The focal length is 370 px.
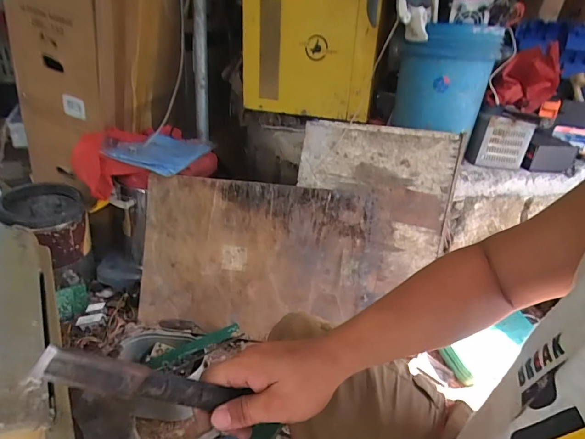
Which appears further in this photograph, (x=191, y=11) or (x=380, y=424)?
(x=191, y=11)

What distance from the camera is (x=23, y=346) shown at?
34.1 cm

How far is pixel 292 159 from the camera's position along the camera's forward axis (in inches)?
53.92

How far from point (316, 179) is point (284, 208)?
15.0cm

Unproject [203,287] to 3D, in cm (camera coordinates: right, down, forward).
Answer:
(-28.1, 21.6, 116.4)

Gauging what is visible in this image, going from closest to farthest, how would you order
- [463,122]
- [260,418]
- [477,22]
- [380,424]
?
[260,418]
[380,424]
[477,22]
[463,122]

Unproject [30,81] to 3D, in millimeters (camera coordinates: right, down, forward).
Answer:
(-914, -480, 1280)

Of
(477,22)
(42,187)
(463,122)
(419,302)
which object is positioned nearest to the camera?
(419,302)

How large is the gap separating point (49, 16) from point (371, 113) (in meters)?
1.12

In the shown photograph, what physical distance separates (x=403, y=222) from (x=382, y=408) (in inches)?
27.88

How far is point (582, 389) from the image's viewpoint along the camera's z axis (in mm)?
203

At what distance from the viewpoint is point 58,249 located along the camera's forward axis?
3.833 ft

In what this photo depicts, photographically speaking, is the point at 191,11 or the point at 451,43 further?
the point at 191,11

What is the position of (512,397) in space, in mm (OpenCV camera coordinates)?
(161, 130, 269)

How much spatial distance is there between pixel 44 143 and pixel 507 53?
1686mm

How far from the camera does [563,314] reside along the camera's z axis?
0.24 meters

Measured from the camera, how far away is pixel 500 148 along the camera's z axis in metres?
1.16

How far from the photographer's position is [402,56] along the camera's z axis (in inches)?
47.59

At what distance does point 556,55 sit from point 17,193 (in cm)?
178.0

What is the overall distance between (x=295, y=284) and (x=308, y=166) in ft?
1.25

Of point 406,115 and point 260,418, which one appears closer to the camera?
point 260,418

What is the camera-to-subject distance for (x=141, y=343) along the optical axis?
980mm

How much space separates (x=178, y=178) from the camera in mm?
1151
